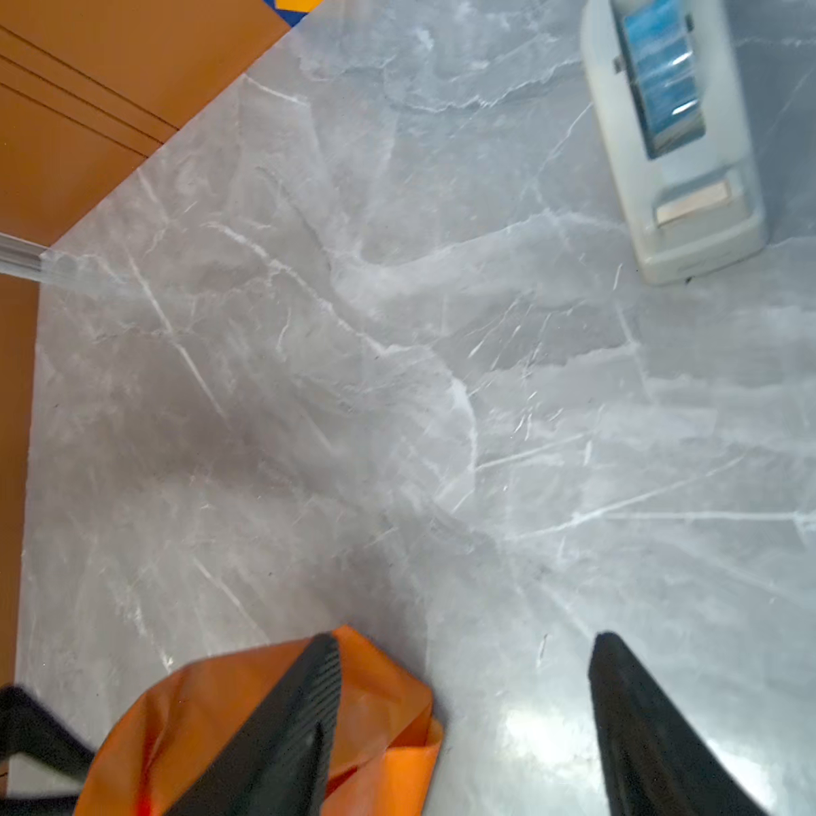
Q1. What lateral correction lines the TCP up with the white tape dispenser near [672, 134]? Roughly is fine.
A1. 3 inches to the right

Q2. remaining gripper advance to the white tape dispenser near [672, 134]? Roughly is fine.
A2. 6 inches

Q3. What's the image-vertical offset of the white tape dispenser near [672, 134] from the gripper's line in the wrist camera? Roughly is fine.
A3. 4 inches up

